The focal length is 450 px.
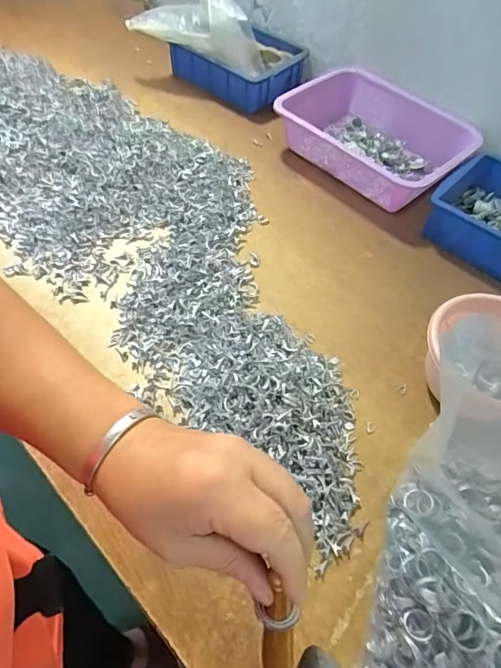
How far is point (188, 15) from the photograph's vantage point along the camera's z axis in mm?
819

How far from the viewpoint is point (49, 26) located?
43.71 inches

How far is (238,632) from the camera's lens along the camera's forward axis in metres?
0.400

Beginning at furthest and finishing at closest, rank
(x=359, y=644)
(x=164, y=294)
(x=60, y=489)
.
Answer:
(x=164, y=294), (x=60, y=489), (x=359, y=644)

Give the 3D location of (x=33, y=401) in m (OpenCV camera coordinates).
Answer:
(-0.113, 0.035, 0.232)

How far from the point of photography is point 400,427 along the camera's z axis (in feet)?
1.707

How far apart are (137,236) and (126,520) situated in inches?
20.82

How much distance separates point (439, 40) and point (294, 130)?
0.882 feet

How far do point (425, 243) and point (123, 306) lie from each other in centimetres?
46.4

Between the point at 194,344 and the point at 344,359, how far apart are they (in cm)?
19.2

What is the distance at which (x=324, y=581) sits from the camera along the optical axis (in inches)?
16.77

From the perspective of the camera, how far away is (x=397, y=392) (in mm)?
547

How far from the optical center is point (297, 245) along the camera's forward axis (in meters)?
0.674

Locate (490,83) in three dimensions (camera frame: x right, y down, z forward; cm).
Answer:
(39.7, -41.6, 74.3)

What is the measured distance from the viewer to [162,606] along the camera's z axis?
0.408 meters

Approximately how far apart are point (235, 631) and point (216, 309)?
357 mm

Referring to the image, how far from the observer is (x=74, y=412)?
23.3cm

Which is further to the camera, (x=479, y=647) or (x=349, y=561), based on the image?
(x=349, y=561)

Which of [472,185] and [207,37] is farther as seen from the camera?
[207,37]

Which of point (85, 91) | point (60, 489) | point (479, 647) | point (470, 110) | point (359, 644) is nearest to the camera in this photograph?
point (479, 647)

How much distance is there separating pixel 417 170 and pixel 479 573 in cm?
65.0

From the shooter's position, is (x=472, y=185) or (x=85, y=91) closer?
(x=472, y=185)

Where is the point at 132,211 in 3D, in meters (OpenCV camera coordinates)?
(-0.183, -0.191, 0.697)
